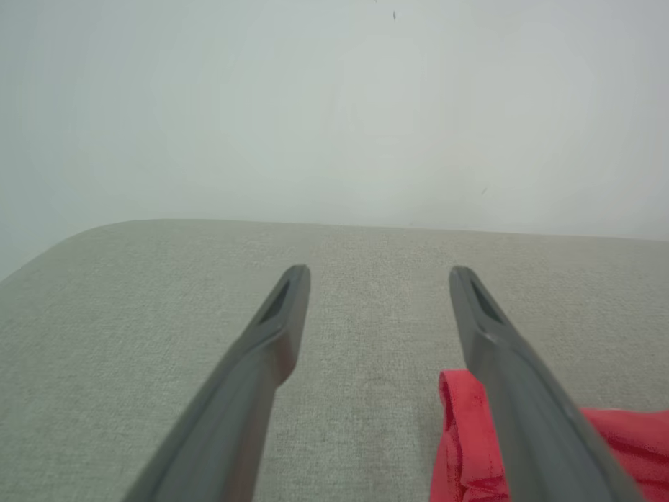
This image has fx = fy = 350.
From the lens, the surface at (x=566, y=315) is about 0.278 m away.
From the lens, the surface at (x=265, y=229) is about 0.428 m away.
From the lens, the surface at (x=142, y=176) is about 0.609 m away.
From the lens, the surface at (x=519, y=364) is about 0.069 m away.
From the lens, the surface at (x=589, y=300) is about 0.296 m away.
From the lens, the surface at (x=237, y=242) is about 0.395 m away.
